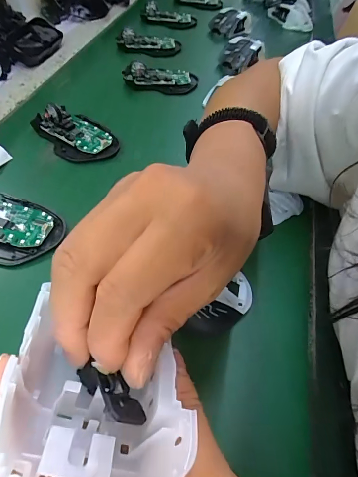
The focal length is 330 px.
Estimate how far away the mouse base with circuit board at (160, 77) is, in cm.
51.8
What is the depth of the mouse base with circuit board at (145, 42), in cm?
59.9
